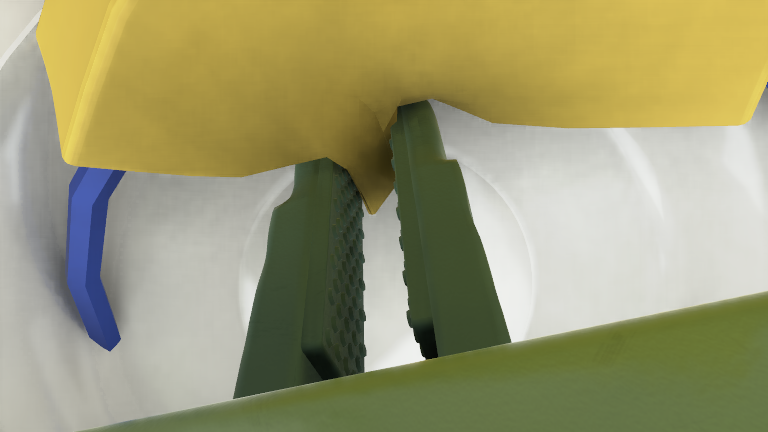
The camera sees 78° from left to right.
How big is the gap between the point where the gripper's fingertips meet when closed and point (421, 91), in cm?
4.4

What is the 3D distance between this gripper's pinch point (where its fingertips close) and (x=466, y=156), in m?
0.033

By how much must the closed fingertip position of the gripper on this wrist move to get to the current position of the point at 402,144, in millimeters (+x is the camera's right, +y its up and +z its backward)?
(8, -14, 37)

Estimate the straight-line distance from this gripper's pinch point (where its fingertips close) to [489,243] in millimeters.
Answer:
56

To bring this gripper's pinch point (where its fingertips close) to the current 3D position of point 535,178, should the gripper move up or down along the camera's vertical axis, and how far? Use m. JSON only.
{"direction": "down", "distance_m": 0.018}

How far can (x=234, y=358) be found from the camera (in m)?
0.152

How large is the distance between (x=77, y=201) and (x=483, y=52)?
88 millimetres

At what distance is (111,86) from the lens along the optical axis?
0.228 ft

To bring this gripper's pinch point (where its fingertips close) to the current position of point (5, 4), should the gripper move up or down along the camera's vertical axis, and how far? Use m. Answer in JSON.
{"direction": "up", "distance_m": 0.027}

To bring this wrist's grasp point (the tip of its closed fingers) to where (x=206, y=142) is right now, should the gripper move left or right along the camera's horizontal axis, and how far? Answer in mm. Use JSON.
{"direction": "left", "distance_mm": 29}

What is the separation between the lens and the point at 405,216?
0.088 meters

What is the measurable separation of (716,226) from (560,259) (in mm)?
43

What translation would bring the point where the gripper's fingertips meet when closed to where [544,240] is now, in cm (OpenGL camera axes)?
(5.6, -3.8, -1.3)

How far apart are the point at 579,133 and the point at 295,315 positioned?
0.107m

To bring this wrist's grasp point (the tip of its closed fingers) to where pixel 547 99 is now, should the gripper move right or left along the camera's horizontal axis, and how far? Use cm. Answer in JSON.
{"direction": "right", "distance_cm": 3.6}

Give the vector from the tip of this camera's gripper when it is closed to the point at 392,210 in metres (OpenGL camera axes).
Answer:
(0.006, -0.028, -0.010)

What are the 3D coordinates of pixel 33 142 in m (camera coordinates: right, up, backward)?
(-0.076, 0.016, -0.103)

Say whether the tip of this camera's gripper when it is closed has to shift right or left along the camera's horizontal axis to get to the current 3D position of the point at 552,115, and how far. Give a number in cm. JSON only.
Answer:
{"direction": "right", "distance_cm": 3.9}

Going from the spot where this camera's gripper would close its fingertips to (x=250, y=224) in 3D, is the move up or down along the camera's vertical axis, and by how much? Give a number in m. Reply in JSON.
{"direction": "down", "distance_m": 0.033}

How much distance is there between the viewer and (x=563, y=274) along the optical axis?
15.6 centimetres
